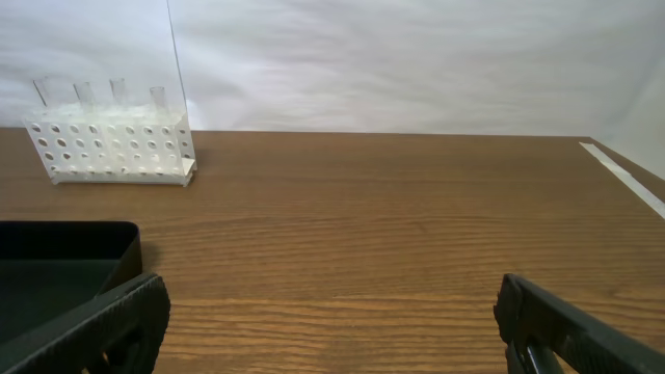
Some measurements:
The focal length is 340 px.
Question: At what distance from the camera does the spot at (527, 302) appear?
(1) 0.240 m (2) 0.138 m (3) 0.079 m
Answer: 3

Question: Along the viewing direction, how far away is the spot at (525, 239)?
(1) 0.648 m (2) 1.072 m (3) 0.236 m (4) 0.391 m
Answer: 4

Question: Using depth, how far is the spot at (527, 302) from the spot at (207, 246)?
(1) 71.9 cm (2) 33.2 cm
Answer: 2

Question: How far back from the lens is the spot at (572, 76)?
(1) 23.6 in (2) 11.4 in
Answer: 1

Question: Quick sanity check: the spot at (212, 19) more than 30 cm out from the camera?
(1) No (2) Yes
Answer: 2

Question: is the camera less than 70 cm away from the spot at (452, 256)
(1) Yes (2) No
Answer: 1

